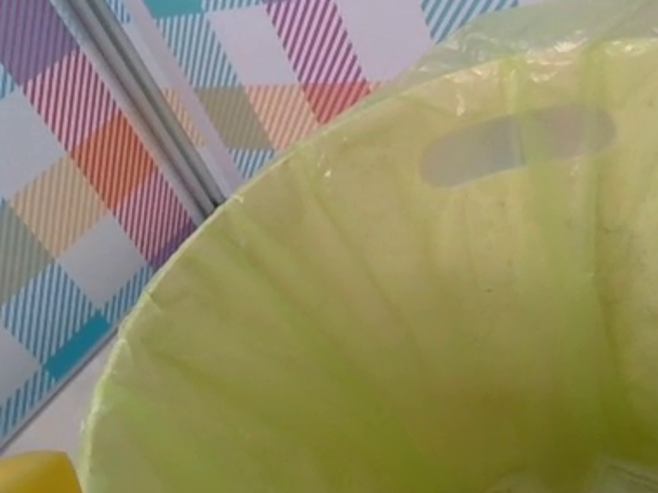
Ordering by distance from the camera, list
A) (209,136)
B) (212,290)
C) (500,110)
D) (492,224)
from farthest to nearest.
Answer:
(209,136) > (492,224) > (500,110) > (212,290)

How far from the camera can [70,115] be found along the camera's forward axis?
0.815 m

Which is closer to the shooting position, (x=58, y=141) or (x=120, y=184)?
(x=58, y=141)

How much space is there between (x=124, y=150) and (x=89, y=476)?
0.730m

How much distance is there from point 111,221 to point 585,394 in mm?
651

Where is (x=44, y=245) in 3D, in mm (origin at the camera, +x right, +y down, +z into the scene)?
(-320, -2, 812)

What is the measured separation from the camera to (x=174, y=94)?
2.784ft

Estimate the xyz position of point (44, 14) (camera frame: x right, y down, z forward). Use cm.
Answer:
(-31.0, -25.5, 77.6)

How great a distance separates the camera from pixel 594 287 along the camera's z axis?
0.339m

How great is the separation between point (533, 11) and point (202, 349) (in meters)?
0.193

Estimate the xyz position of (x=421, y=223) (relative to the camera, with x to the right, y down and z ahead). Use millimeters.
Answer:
(45, -11, 330)

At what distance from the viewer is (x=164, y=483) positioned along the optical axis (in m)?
0.219

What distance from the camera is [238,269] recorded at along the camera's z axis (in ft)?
0.932

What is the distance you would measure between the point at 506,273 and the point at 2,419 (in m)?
0.664

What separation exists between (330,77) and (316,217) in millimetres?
397

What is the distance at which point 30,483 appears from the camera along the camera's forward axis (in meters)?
0.088

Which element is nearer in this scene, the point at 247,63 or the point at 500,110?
the point at 500,110

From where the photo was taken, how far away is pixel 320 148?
0.973 ft

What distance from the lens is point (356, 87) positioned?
660 mm

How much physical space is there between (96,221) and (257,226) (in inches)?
24.38

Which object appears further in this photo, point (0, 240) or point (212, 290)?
point (0, 240)

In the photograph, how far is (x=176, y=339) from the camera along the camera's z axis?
25.3 centimetres

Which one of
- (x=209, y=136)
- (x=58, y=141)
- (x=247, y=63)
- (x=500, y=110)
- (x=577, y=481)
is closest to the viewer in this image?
(x=500, y=110)
